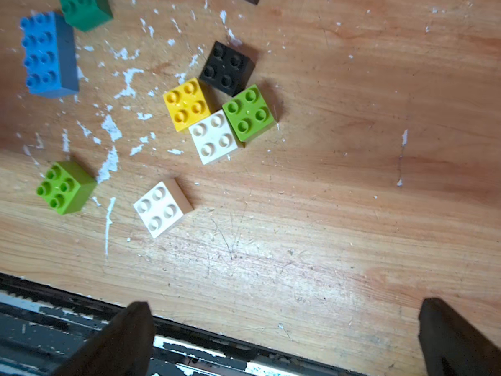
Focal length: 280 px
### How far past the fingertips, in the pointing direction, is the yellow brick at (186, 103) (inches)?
6.2 inches

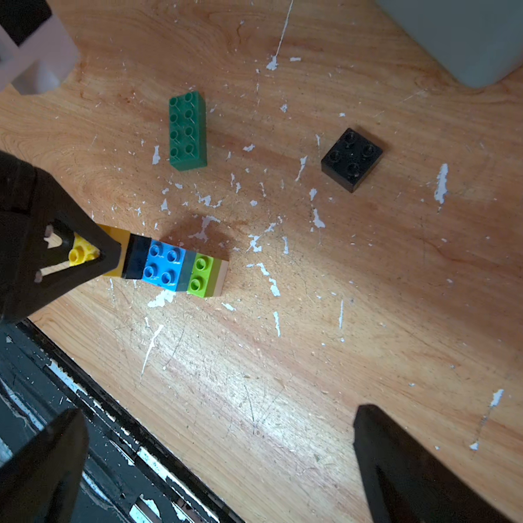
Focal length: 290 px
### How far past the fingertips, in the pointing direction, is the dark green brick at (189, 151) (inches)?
8.8 inches

